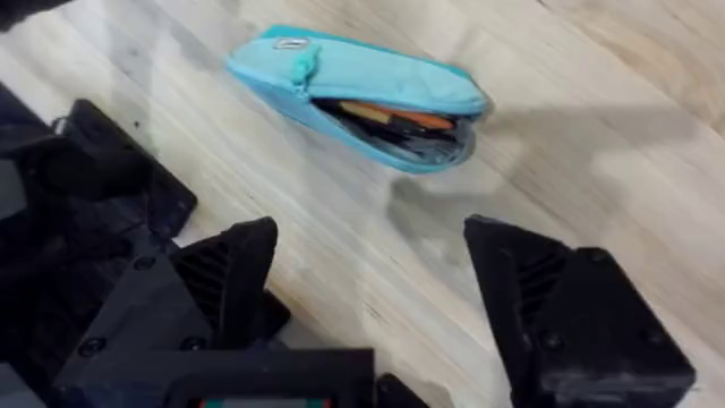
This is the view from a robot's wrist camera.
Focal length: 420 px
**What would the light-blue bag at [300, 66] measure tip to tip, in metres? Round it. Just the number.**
0.23

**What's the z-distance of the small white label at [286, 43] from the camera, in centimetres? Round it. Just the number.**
38

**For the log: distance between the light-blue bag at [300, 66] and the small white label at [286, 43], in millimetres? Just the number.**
62

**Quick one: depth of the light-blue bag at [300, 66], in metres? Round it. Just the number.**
0.34

